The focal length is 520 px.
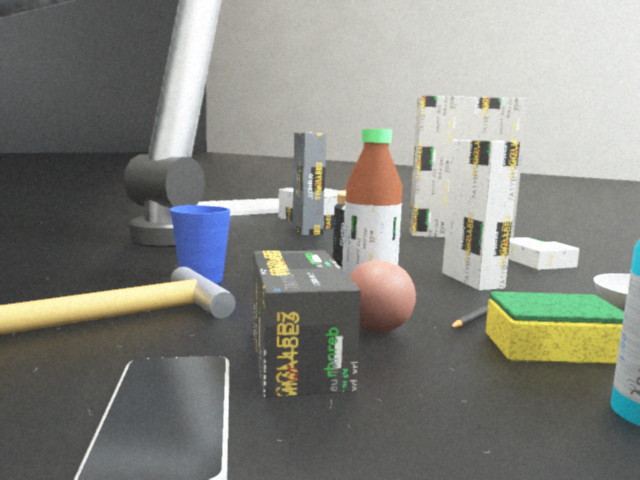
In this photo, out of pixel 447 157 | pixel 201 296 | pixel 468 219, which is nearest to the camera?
pixel 201 296

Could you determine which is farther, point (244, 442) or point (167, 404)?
point (167, 404)

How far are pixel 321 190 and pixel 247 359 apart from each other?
554mm

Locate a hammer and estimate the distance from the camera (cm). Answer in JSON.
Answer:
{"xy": [118, 303], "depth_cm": 49.5}

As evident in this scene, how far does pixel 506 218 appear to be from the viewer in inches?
24.68

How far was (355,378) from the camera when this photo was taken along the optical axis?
37.1cm

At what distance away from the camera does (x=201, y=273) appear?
61.5 centimetres

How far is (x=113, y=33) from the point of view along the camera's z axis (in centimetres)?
389.4

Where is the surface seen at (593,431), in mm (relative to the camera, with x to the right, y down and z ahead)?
(173, 121, 332)

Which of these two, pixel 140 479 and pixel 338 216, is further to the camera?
pixel 338 216

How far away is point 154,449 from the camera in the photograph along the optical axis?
285 millimetres

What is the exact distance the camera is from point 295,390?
0.364 meters

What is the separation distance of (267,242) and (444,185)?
0.340 metres

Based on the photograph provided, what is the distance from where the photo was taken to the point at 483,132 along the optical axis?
3.063 ft

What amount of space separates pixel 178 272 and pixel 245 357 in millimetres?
195

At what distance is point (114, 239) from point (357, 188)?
505 millimetres

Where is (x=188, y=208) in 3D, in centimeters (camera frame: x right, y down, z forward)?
(-16.3, -3.9, 65.1)

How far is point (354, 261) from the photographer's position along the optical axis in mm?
540

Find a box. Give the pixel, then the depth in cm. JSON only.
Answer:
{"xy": [480, 212], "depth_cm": 62.7}
